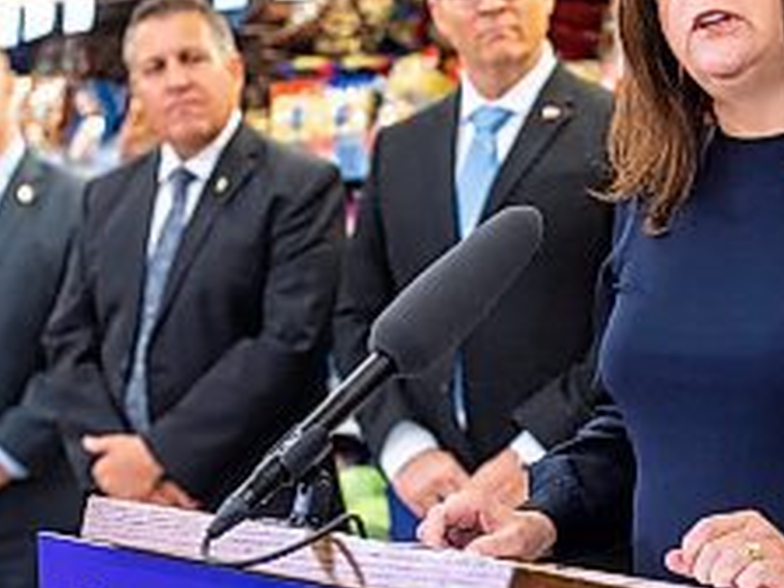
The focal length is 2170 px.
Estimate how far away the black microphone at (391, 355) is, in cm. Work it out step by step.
Opposite edges: (206, 543), (538, 210)
Real size parallel to the image plane ~ 35.0 cm
Size in the image = sqrt((538 - 206)**2 + (543 - 210)**2) = 470 px
Depth = focal length * real size / size in the image = 2170 * 35.0 / 470 = 161.6 cm
